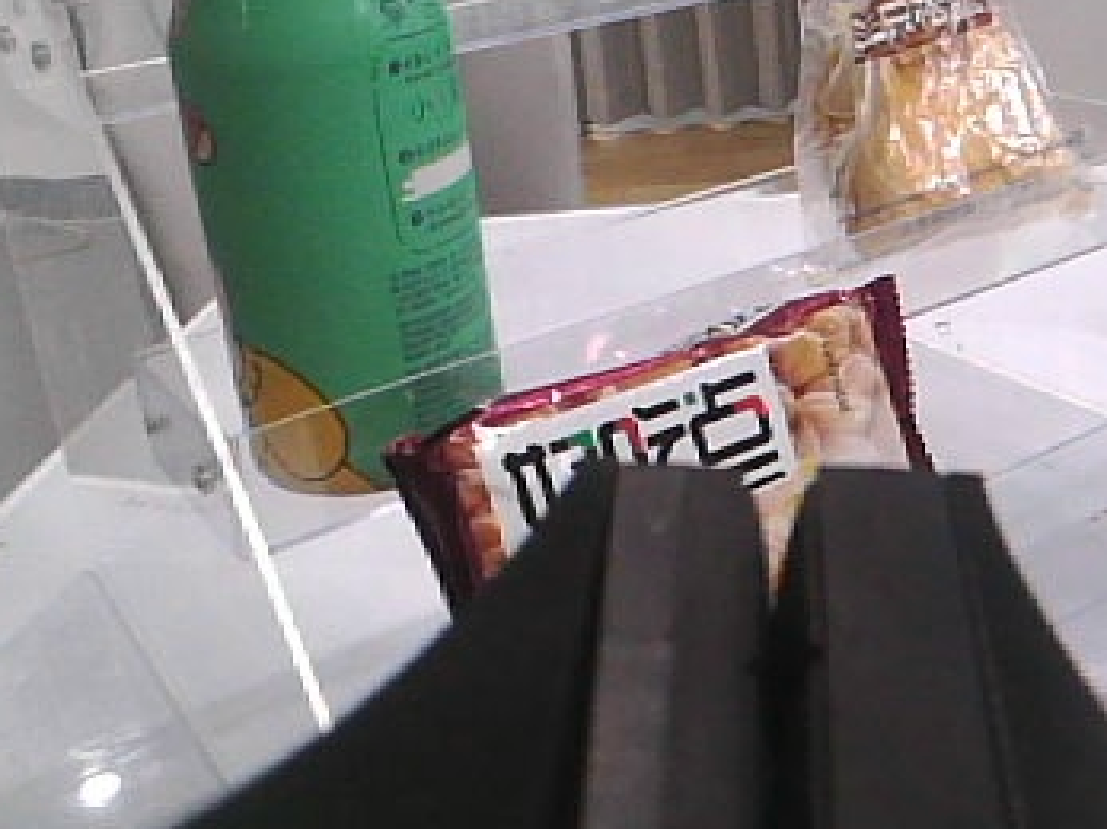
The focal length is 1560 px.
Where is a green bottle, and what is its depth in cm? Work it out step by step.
Position in the image: (333, 71)
Edges: (169, 72), (452, 22)
Apparent span = sqrt((452 - 169)^2 + (72 - 22)^2) = 287 px
True span: about 6.5 cm
Depth = focal length * true span / apparent span = 1560 * 6.5 / 287 = 35.3 cm
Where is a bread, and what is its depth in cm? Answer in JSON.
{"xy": [933, 103], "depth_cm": 49.5}
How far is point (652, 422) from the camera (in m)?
0.373
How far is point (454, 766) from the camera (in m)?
0.078
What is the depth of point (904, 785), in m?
0.079
